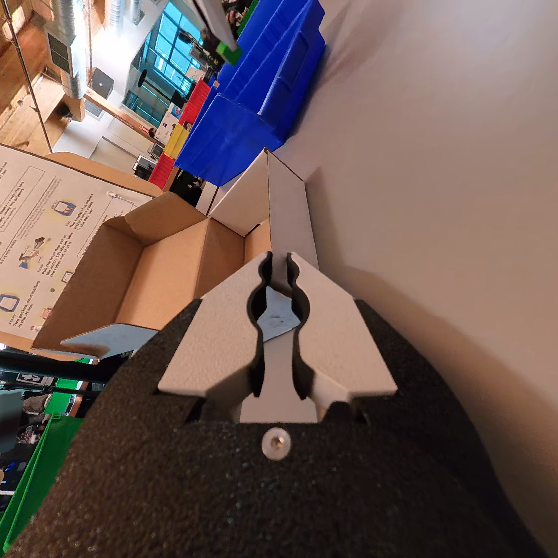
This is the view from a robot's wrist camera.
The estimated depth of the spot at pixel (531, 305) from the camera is 0.087 m.
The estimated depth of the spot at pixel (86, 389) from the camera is 1.332 m.
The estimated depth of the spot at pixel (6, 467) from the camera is 1.306 m.
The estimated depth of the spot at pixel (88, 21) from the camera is 4.521 m.
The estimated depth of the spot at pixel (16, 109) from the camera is 4.414 m.
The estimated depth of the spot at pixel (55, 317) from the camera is 0.212 m.
